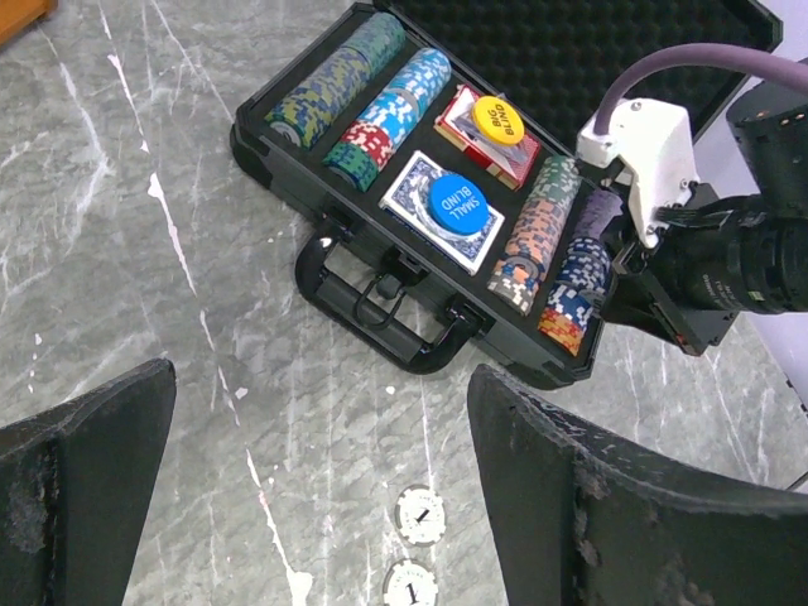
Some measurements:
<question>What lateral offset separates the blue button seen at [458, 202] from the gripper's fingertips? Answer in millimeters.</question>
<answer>The side-to-side move that centers the gripper on the blue button seen at [458, 202] is 92 millimeters right.</answer>
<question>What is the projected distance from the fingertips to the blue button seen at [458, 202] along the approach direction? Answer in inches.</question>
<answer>The along-axis distance from the fingertips to the blue button seen at [458, 202] works out to 9.3 inches.</answer>
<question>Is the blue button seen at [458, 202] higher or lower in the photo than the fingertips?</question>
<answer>The blue button seen at [458, 202] is higher in the photo.</answer>
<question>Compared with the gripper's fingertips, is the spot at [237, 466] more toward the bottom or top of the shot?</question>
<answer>The spot at [237, 466] is closer to the bottom edge than the gripper's fingertips.</answer>
